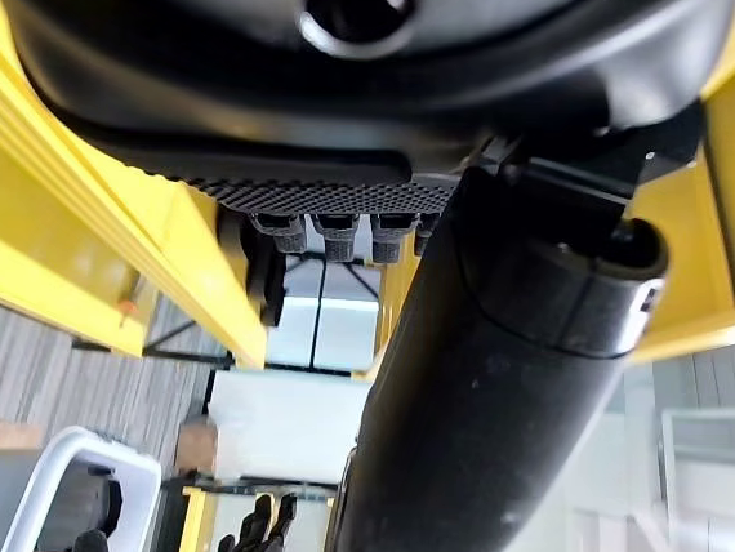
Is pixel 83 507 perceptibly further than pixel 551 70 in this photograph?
Yes

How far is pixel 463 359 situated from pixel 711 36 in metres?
0.051

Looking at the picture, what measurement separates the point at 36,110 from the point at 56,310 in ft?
2.307

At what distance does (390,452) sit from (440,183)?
53mm

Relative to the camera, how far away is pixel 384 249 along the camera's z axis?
161mm

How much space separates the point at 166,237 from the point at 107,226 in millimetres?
77

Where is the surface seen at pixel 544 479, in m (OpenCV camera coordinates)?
(0.031, 0.036, 0.067)

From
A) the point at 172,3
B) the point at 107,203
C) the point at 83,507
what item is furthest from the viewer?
the point at 83,507

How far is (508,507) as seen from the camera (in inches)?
2.73

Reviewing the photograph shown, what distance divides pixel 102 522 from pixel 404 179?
2.921ft

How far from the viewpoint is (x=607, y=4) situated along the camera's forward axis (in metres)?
0.040

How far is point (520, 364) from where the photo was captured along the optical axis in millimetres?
60

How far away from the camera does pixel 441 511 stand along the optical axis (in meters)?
0.072

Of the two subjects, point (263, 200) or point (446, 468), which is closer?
point (446, 468)

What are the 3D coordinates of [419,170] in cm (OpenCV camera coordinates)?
(0.8, -1.7, 6.3)

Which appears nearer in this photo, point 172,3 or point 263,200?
point 172,3

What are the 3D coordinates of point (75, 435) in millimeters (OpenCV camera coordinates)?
(-384, 210, 512)

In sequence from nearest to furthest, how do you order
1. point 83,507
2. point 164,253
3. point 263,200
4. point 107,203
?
point 263,200 → point 107,203 → point 164,253 → point 83,507

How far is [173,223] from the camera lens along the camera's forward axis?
0.483 meters

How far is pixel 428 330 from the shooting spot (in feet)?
0.217

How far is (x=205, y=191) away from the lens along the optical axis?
83mm

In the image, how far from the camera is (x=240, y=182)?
0.073m

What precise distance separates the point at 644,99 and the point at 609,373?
0.129 feet
